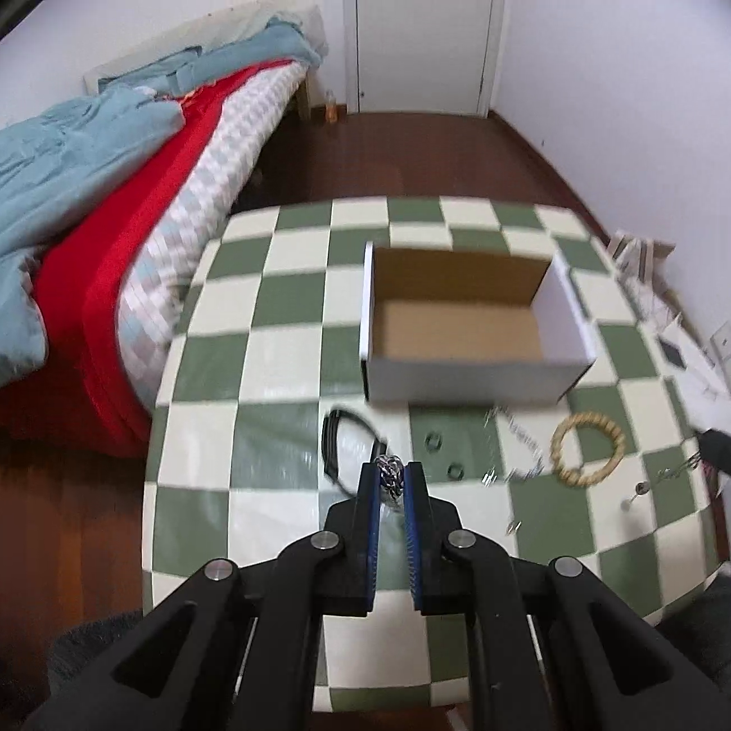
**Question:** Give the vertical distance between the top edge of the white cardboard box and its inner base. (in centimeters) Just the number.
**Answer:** 6.9

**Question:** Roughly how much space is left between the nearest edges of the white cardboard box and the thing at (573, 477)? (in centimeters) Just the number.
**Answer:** 1.8

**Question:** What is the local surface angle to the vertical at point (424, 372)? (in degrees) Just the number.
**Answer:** 0

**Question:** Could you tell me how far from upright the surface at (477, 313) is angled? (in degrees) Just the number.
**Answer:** 87

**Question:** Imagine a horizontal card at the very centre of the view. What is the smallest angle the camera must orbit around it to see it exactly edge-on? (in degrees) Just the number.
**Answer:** 59

